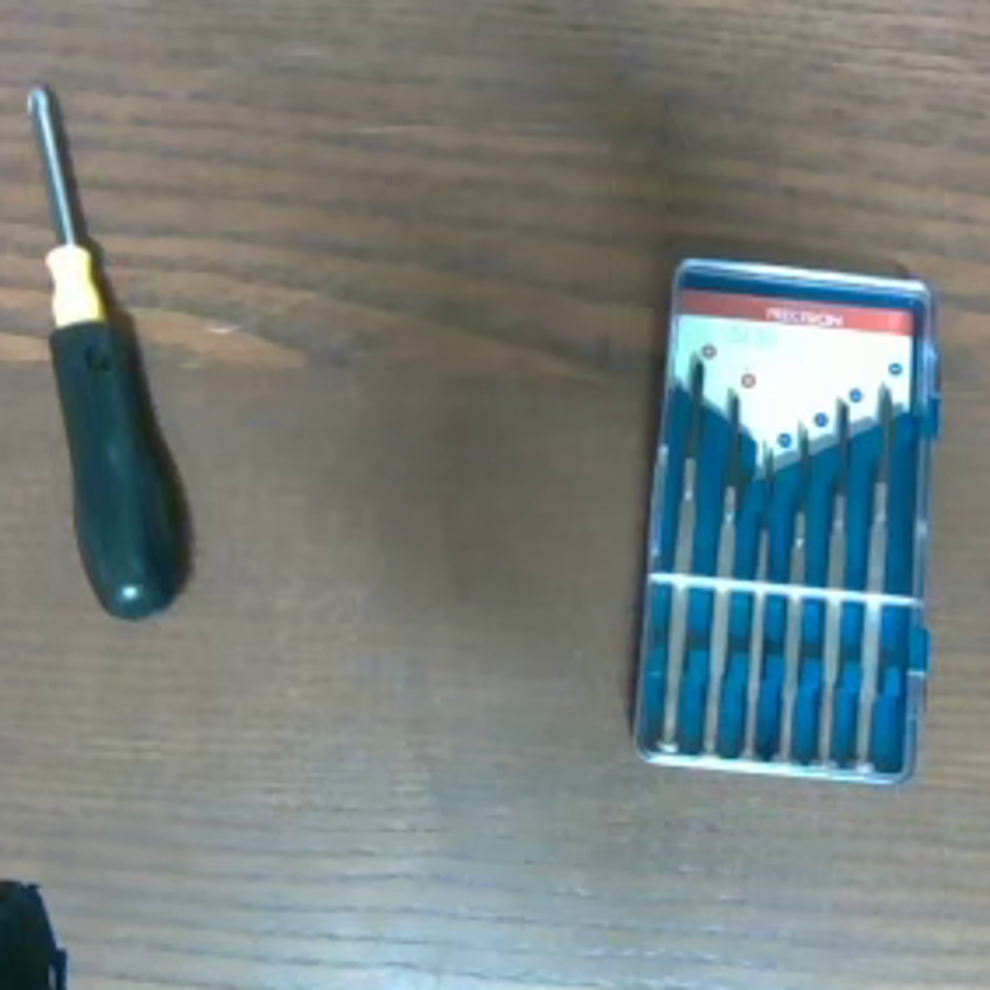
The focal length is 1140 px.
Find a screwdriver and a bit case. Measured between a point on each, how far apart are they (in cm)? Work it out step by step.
Screwdriver: pixel (131, 529), depth ~ 27.6 cm
Bit case: pixel (785, 592), depth ~ 29.1 cm
Gap across the image ~ 16.2 cm
Depth gap = 29.1 - 27.6 = 1.5 cm
Distance = sqrt(gap across the image**2 + depth gap**2) = sqrt(16.2**2 + 1.5**2) = 16.3 cm
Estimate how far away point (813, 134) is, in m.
0.323
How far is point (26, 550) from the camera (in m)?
0.293
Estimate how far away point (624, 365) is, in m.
0.309
